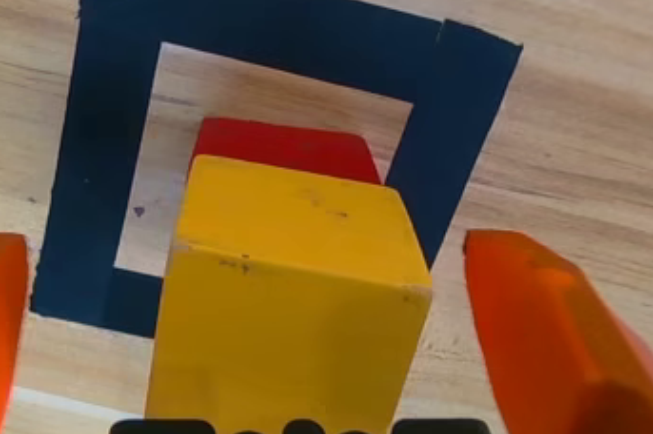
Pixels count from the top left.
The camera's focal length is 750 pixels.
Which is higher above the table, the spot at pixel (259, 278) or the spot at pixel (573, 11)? the spot at pixel (259, 278)
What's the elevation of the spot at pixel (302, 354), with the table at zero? 0.081 metres
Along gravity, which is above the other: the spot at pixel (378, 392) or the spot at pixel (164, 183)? the spot at pixel (378, 392)
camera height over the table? 0.178 metres
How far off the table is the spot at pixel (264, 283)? 0.081 metres
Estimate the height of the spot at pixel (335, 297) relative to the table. 0.081 metres
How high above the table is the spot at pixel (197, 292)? 0.080 metres
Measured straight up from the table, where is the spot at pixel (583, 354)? 0.088 metres
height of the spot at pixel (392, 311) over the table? 0.081 metres
